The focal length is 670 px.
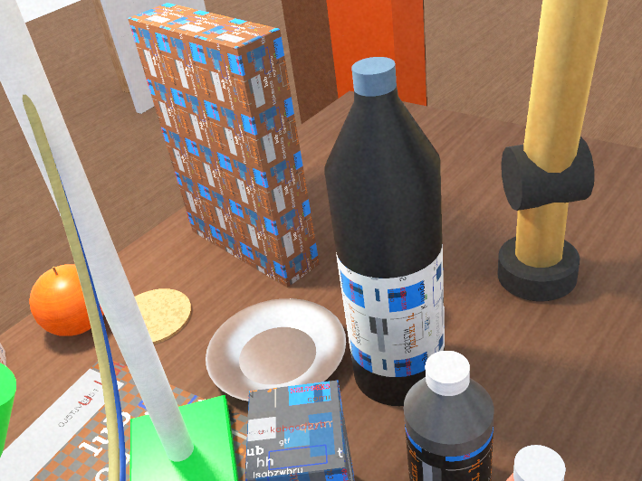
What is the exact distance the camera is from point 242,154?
2.251 ft

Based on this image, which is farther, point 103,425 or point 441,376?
point 103,425

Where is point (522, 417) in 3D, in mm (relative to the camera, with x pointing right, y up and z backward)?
(177, -155, -586)

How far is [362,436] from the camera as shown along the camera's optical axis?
0.591 m

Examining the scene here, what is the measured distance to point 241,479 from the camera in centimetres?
57.1

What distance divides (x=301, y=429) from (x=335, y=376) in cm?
19.4

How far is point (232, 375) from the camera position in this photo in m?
0.655

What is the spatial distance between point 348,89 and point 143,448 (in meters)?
1.339

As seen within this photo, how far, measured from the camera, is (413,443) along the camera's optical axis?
484 millimetres

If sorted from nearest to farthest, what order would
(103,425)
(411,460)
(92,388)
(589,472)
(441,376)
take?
(441,376)
(411,460)
(589,472)
(103,425)
(92,388)

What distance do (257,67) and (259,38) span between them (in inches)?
1.02

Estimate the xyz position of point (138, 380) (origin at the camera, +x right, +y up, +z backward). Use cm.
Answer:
(-14.1, -10.8, -51.3)

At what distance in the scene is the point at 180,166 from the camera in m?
0.809

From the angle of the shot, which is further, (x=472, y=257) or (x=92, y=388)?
(x=472, y=257)

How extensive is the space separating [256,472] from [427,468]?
0.431 ft

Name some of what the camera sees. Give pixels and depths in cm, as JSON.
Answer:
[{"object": "box", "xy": [299, 454], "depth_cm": 44.2}, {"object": "bottle", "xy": [449, 439], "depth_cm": 45.9}]

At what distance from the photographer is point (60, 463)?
608 millimetres

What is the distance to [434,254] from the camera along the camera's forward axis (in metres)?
0.527
